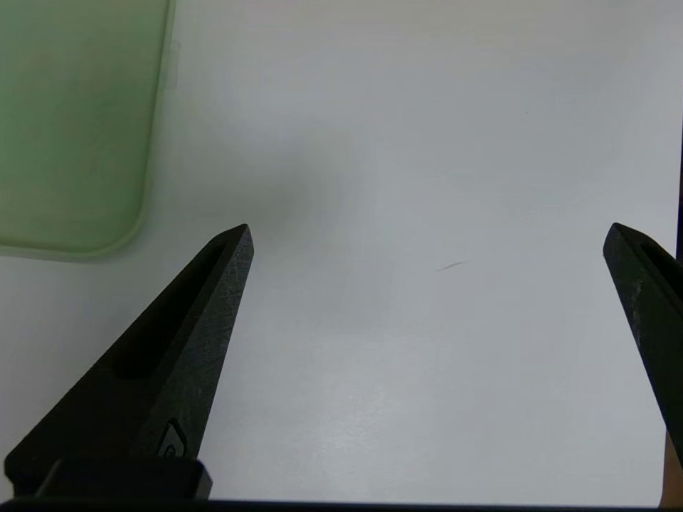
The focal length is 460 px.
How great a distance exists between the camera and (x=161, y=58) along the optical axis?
0.30m

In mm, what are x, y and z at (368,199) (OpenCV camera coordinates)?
(19, -39, 318)

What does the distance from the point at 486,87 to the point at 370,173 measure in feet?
0.38

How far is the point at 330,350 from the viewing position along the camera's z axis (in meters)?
0.31

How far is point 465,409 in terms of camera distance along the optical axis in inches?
12.61

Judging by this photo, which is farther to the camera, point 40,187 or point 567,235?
point 567,235

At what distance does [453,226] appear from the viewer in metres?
0.33

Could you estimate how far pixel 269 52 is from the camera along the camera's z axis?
313 mm

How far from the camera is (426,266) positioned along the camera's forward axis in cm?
32.2

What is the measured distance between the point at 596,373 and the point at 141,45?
0.39m

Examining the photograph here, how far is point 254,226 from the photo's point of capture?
0.30 meters

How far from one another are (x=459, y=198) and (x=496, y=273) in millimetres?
62

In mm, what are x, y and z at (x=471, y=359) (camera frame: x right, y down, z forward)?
(93, 74, 323)

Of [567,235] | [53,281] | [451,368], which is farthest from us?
[567,235]

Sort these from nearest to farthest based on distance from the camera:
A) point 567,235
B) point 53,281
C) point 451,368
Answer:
1. point 53,281
2. point 451,368
3. point 567,235

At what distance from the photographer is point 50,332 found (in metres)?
0.28

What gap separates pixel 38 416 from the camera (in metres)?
0.28

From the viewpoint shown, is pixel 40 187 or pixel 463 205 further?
pixel 463 205

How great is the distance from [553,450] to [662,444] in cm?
10.3

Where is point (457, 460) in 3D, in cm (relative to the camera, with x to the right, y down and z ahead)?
(8.2, 14.4, 31.7)

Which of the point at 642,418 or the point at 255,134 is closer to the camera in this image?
the point at 255,134

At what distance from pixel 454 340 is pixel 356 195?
12.3cm

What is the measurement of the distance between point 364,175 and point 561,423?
23.7cm
